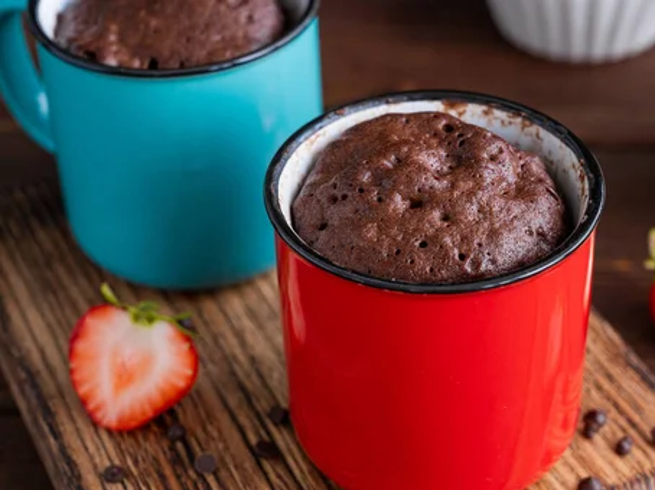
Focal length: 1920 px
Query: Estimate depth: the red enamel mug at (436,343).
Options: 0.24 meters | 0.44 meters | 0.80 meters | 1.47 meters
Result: 0.44 meters
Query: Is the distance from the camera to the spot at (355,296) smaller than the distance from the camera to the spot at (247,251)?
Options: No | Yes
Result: Yes
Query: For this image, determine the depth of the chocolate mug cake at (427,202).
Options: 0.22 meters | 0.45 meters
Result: 0.45 meters
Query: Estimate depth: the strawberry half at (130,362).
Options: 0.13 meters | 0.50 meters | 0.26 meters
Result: 0.50 meters
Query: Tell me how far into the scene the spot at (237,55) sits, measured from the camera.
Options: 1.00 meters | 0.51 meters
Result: 0.51 meters
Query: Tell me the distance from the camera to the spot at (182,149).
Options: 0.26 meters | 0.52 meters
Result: 0.52 meters
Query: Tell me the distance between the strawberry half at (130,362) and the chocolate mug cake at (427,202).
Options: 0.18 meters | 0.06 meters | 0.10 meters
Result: 0.10 meters
